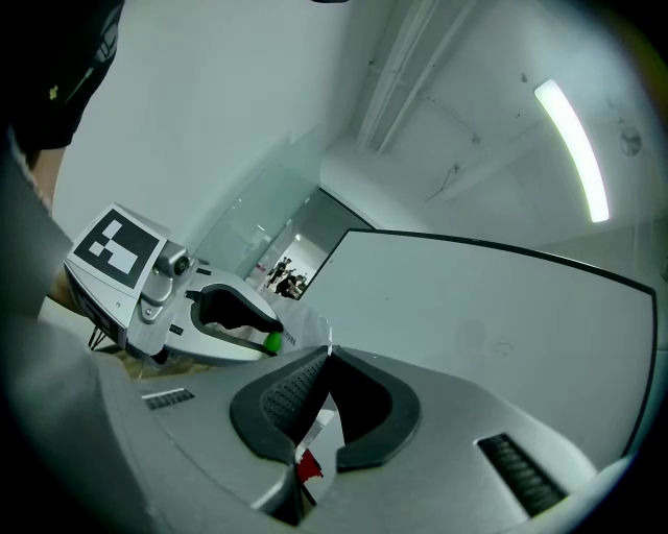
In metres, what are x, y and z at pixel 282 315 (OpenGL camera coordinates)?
(-0.059, -0.056, -0.169)

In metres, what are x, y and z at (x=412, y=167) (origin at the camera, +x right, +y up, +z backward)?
(1.254, 1.578, -2.123)

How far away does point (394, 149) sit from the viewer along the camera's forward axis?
2045 millimetres

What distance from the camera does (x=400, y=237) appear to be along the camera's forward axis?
0.574 m

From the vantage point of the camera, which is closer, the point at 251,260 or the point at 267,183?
the point at 267,183

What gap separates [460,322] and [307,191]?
1771 mm

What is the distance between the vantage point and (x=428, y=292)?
1.280ft

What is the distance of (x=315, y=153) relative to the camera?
1.260 m

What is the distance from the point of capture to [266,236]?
1466mm

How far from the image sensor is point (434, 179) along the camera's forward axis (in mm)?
2070

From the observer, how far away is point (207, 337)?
0.100 meters

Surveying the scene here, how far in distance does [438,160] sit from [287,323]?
277.7 centimetres

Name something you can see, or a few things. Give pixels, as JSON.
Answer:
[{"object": "large white board", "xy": [492, 302]}]

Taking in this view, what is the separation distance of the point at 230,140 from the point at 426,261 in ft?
4.047

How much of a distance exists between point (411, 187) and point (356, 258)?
2176 mm

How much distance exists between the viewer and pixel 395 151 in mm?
2068

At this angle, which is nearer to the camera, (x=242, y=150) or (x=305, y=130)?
(x=242, y=150)

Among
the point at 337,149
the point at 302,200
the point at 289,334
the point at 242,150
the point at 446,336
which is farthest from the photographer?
the point at 337,149
